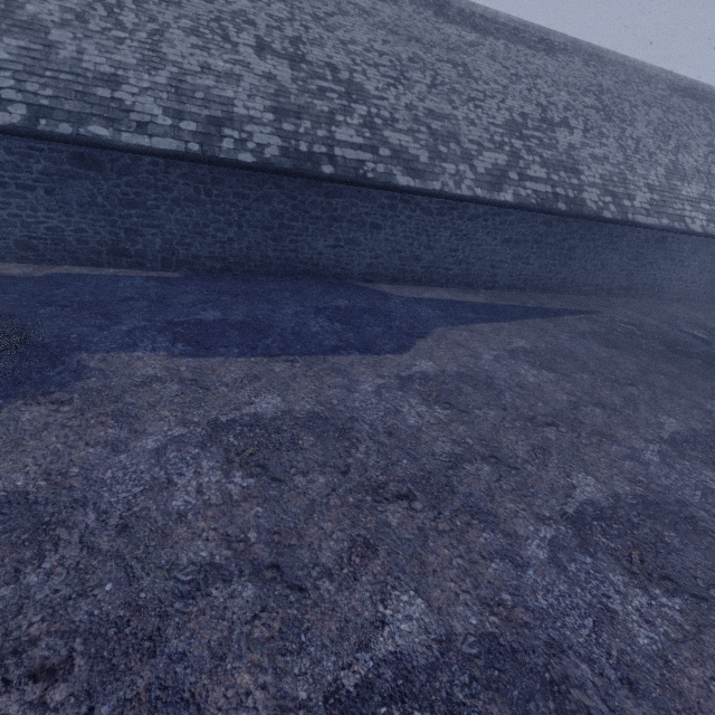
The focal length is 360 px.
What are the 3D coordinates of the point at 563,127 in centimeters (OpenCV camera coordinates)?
(760, -846, 1318)

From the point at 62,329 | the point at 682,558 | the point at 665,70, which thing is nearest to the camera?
the point at 682,558

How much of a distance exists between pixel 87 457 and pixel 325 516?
9.27ft

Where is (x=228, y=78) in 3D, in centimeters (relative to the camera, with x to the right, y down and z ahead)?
(-330, -712, 913)

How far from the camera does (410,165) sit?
10242 millimetres

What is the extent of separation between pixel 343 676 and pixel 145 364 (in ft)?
16.7

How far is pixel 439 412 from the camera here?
19.4 feet

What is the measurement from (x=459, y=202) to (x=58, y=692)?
12065 millimetres

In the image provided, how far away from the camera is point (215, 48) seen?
9289mm

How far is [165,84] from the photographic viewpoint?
854 centimetres

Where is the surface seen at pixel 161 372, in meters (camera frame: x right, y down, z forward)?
(-3.13, 0.24, 5.70)

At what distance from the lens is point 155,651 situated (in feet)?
8.89

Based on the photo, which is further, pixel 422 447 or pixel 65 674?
pixel 422 447

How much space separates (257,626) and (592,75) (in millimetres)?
21499

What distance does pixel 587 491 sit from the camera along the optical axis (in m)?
4.88

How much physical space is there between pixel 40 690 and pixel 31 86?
1061 centimetres

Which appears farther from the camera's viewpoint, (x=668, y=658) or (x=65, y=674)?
(x=668, y=658)

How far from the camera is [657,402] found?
739 centimetres

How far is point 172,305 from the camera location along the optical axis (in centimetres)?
784

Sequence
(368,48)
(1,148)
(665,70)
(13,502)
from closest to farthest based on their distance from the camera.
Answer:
(13,502)
(1,148)
(368,48)
(665,70)

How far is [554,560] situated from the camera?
153 inches

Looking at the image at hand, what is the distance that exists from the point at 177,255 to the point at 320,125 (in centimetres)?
516
